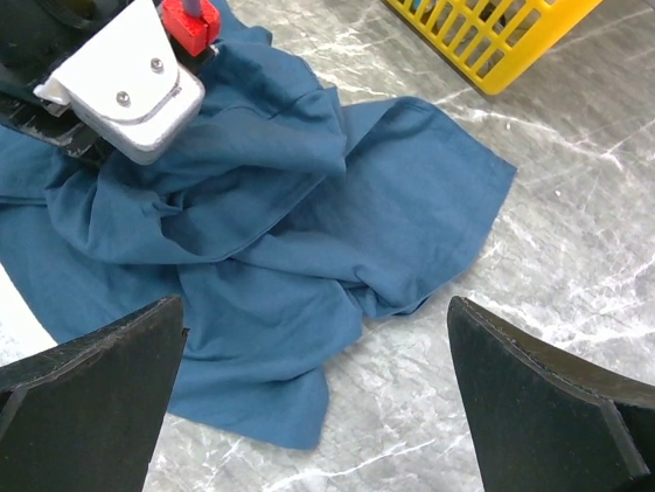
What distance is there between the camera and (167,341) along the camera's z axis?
134 mm

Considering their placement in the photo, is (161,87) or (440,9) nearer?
(161,87)

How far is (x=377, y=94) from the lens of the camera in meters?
0.414

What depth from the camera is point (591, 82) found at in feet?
1.509

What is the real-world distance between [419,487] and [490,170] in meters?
0.265

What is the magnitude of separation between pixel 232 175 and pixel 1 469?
0.859ft

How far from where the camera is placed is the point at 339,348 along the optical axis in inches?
12.62

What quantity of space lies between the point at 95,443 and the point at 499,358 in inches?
3.50

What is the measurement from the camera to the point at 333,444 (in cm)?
32.4

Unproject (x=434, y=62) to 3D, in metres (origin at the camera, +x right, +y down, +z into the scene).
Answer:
(0.102, -0.173, 0.434)

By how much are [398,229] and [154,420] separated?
0.905ft

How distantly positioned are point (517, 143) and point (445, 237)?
0.418 ft

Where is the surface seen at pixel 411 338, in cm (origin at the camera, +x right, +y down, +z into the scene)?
(6.5, 7.2, 35.5)

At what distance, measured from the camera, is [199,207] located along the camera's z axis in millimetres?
309

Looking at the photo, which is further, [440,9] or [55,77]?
[440,9]

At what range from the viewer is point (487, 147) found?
1.341 feet

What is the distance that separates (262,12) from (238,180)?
19.6 cm

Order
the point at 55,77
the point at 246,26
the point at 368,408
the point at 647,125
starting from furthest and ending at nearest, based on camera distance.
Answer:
1. the point at 647,125
2. the point at 246,26
3. the point at 368,408
4. the point at 55,77

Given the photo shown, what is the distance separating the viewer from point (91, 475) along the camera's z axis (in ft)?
0.304

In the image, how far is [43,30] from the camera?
0.216 m

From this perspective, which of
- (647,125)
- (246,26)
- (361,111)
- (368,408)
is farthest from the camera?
(647,125)

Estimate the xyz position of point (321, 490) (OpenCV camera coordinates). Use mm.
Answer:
(-4, 169, 315)

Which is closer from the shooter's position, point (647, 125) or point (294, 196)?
point (294, 196)
